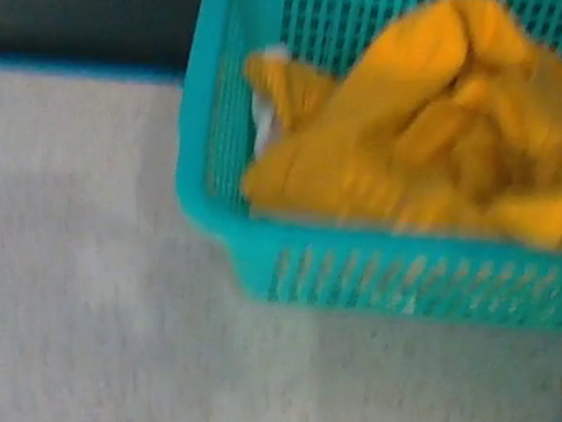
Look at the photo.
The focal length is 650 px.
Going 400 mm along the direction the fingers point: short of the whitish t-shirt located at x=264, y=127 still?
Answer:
nope
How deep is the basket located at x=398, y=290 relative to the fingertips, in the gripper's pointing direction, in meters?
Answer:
Estimated 0.189 m.
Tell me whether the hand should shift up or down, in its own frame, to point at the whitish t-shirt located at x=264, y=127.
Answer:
Go down.
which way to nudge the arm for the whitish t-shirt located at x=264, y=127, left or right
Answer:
It's right for the whitish t-shirt located at x=264, y=127.
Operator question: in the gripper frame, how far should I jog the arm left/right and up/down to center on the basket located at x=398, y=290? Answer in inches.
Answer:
It's 3.2 in right and 5.9 in down.
